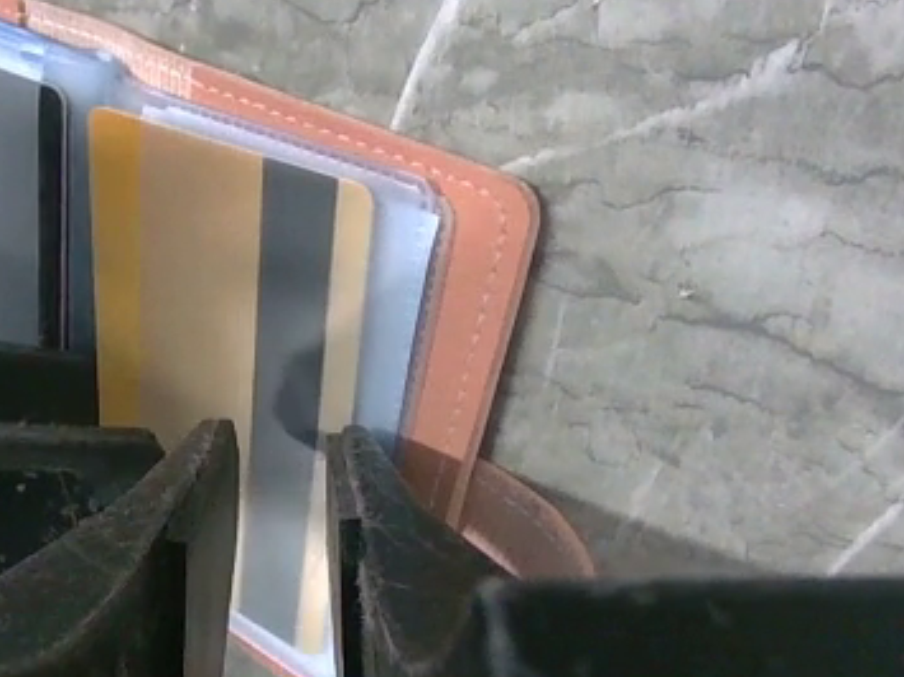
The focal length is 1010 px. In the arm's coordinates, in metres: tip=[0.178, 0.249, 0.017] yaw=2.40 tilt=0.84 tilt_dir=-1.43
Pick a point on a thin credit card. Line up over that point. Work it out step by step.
Thin credit card: pixel (233, 253)
Spot straight below the gripper: (330, 418)
Offset right in the image: about -0.018 m
Offset up in the image: about 0.023 m
Image right, in the arm's axes = (cos(yaw), sin(yaw)) = (cos(2.40), sin(2.40)) = (-0.737, 0.675)
Image up, in the arm's axes = (-sin(yaw), cos(yaw)) = (-0.675, -0.737)
Move = offset right * image right + offset up * image up = -0.018 * (-0.737, 0.675) + 0.023 * (-0.675, -0.737) = (-0.002, -0.029) m
Target = tip + move = (0.178, 0.249) + (-0.002, -0.029) = (0.176, 0.220) m
Length of the move = sqrt((-0.002)^2 + (-0.029)^2) = 0.029 m
Lined up before moving (within 0.02 m)? 0.029 >= 0.02, so no
